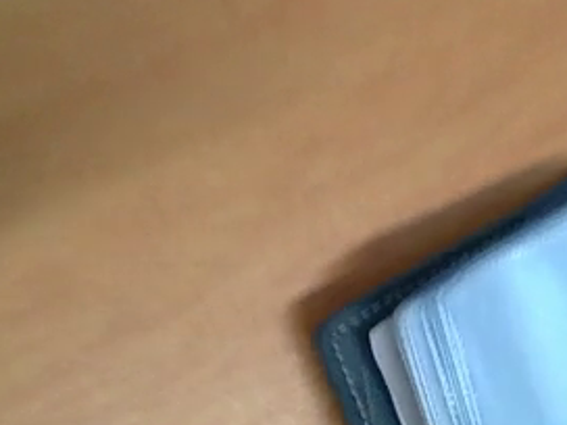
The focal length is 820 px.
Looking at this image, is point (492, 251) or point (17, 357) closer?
point (17, 357)

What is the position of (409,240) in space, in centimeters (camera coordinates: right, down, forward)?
(2.8, 0.6, 17.7)

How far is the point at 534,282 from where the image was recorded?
0.574 ft

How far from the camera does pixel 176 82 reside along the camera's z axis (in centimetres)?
15.3

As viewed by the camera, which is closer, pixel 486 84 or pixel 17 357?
pixel 17 357

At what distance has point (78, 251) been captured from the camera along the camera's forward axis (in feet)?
0.491

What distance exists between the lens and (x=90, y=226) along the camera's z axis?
0.150 m

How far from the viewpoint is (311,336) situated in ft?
0.558

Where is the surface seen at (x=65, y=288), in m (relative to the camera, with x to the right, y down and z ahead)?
(-0.038, 0.014, 0.149)

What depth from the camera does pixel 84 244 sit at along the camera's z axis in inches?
5.90

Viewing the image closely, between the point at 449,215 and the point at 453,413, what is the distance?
44mm

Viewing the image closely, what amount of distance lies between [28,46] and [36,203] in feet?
0.084

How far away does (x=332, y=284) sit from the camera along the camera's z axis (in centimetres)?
17.1

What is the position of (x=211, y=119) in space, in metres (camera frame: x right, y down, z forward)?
(-0.013, -0.017, 0.157)

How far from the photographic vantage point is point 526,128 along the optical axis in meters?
0.186

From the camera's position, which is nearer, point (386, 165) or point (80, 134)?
point (80, 134)

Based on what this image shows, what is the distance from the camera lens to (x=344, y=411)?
16.8 centimetres

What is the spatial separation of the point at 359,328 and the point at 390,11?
0.211 feet

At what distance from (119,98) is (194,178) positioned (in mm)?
19

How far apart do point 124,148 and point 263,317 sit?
0.043 meters

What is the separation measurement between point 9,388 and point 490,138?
0.368 feet
